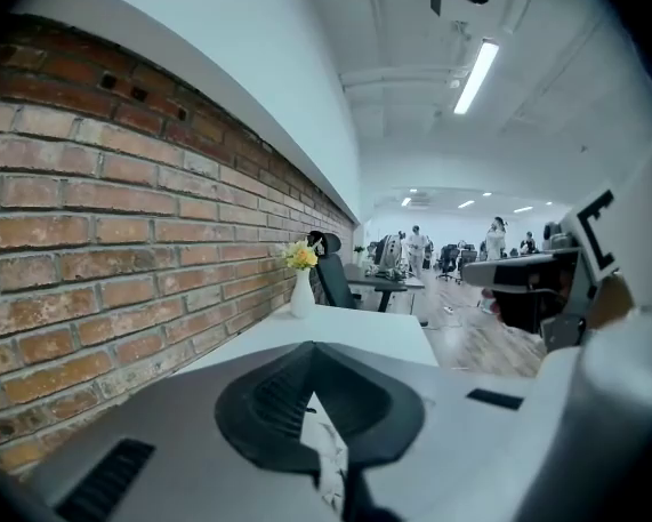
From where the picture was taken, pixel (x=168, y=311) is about 0.3 m away.
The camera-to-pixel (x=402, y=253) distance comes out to 1.7 m.
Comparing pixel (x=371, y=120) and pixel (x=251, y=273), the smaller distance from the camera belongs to pixel (x=251, y=273).
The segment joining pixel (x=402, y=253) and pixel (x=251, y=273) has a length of 1.5 m.
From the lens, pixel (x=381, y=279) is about 1.6 m away.
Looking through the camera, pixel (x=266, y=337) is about 0.5 m away.
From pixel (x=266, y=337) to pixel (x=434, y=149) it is 4.1 m.
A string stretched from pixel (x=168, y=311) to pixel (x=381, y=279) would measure 1.5 m.
